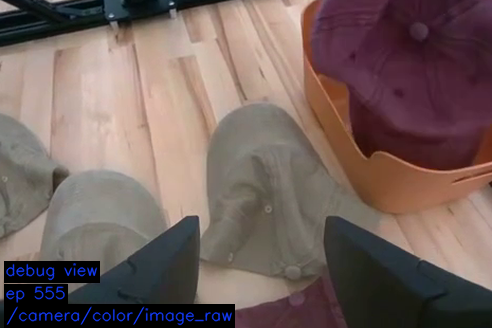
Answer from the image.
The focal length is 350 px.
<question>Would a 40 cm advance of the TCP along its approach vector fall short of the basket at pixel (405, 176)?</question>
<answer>No</answer>
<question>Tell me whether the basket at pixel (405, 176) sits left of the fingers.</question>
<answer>No</answer>
